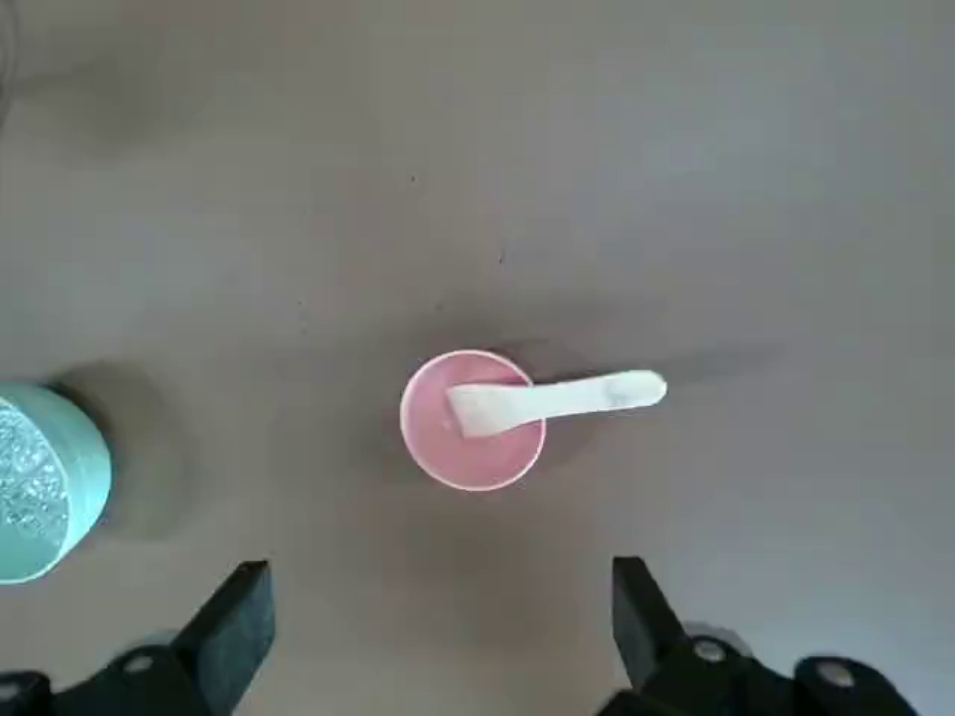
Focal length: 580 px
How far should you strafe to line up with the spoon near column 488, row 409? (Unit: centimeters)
right: 1.5 cm
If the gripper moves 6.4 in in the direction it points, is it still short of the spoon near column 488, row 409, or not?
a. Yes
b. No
a
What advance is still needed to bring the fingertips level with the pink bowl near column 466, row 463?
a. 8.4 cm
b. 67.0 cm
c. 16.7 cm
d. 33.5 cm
d
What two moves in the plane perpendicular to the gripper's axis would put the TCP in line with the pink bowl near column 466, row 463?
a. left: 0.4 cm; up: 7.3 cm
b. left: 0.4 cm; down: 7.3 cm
b
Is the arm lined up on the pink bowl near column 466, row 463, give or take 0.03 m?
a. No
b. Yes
a
